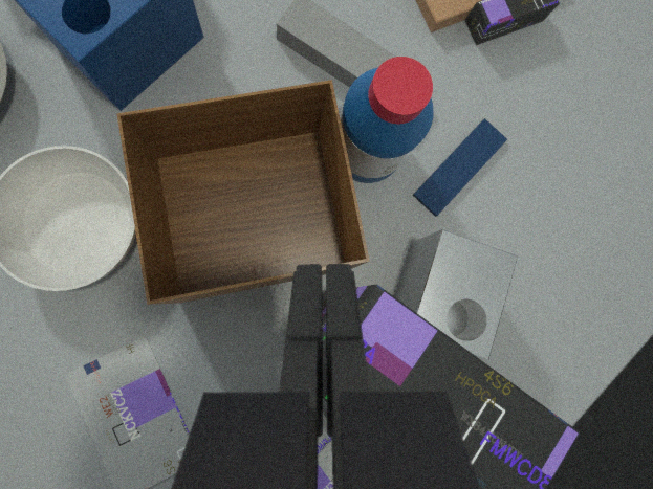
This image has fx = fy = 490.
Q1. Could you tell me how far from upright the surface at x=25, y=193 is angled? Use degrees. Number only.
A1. 32

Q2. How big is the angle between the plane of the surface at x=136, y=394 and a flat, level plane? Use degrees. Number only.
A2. 0

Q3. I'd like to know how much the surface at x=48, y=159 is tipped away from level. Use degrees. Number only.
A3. 73

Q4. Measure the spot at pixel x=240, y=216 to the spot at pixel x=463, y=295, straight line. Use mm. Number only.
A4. 152

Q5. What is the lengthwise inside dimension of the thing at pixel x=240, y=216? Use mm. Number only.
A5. 110

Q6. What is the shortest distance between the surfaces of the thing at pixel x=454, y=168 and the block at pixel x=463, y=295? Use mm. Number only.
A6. 22

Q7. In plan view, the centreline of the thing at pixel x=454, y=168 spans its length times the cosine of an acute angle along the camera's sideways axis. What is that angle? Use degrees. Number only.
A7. 47

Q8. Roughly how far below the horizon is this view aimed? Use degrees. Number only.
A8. 82

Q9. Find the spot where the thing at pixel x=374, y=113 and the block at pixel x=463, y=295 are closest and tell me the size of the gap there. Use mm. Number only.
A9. 47

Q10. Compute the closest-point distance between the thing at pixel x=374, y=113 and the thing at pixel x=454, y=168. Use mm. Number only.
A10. 20

